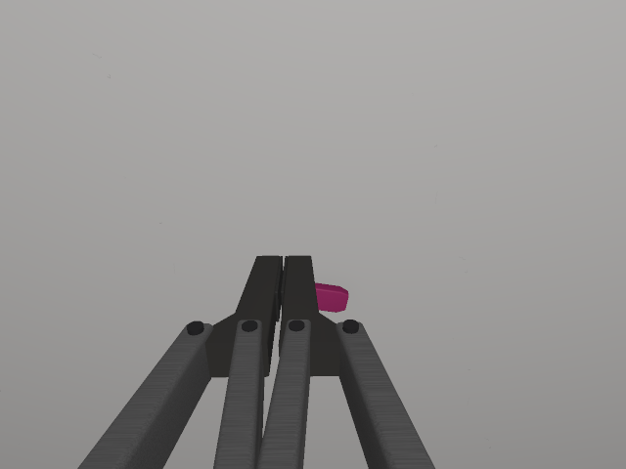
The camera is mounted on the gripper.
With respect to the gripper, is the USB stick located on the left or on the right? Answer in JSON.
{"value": "right"}
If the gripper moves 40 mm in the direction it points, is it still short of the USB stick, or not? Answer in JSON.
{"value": true}
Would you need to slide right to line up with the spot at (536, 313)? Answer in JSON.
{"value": true}
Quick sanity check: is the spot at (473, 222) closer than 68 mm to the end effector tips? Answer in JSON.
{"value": false}
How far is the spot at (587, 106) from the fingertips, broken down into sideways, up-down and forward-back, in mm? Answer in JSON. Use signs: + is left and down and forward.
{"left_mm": -176, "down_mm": -54, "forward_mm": 97}
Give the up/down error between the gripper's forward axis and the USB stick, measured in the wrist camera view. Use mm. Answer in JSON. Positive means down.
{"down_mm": 67}
